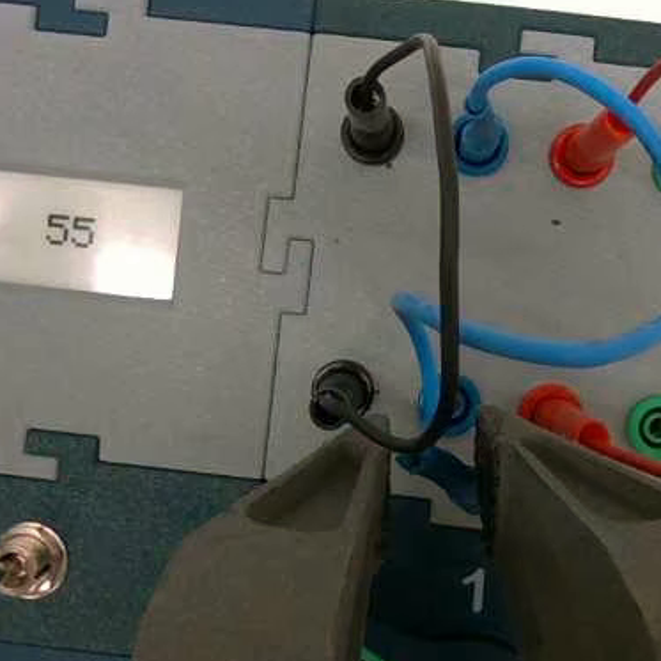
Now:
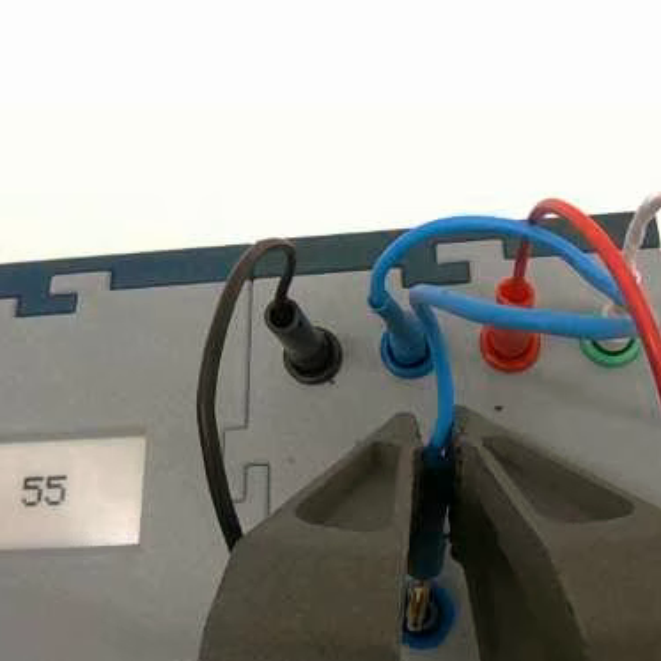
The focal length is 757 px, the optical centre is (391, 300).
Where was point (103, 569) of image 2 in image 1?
[134, 320]
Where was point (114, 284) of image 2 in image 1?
[151, 10]
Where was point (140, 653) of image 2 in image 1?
[171, 402]
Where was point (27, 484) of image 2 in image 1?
[51, 221]
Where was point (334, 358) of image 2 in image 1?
[395, 140]
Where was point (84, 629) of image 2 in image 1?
[114, 373]
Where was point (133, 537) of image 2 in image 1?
[166, 293]
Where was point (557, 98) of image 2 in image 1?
out of view
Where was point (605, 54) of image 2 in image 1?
out of view
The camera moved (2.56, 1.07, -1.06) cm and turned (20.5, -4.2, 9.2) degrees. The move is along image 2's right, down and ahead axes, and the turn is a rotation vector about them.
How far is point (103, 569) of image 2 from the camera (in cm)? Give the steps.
Match in image 1: (134, 320)
Lens distortion: small
Corrected for the turn = (134, 320) rotated by (-20.5, 4.2, -9.2) degrees = (205, 642)
Parallax in x = 205 - 103 = 102 px
Pixels from centre = 205 - 391 = -186 px
Depth = (focal length × move right - pixels from centre × move ahead) / parallax = (757 × 2.56 - (-186) × (-1.06)) / 102 = (1937.92 - 197.16) / 102 = 1740.76 / 102 = 17.1 cm
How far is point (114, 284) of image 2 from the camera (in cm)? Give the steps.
Match in image 1: (151, 10)
Lens distortion: small
Corrected for the turn = (151, 10) rotated by (-20.5, 4.2, -9.2) degrees = (204, 329)
Parallax in x = 204 - 114 = 90 px
Pixels from centre = 204 - 391 = -187 px
Depth = (focal length × move right - pixels from centre × move ahead) / parallax = (757 × 2.56 - (-187) × (-1.06)) / 90 = (1937.92 - 198.22) / 90 = 1739.7 / 90 = 19.3 cm
